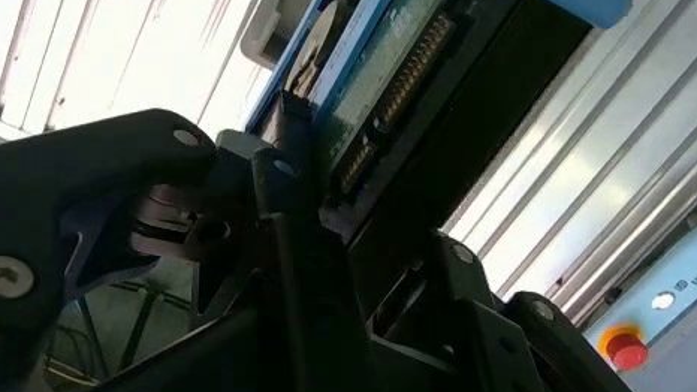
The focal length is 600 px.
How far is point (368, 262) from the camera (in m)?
0.127
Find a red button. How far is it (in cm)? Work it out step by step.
Pixel: (628, 353)
Opposite edges: (614, 337), (638, 366)
Span in pixels = √((638 − 614)² + (366 − 337)²) = 38 px
Real span ≈ 3.1 cm
Distance = focal length × real span / span in pixels = 600 × 3.1 / 38 = 48.9 cm
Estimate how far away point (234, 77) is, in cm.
43.6
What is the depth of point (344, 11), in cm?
19.3
